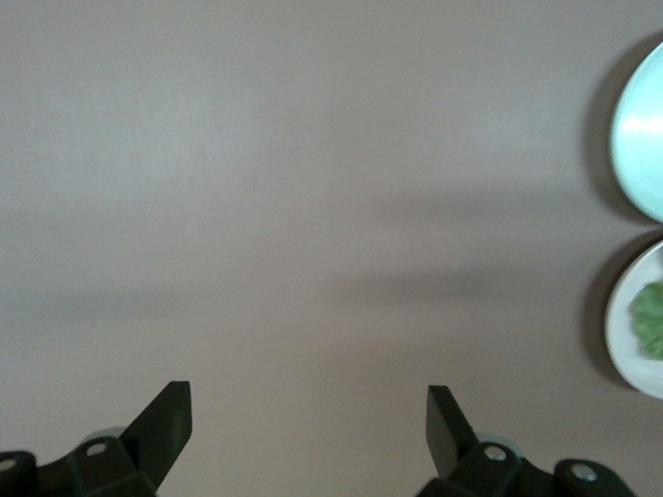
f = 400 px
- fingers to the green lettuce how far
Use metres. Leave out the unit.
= 0.45
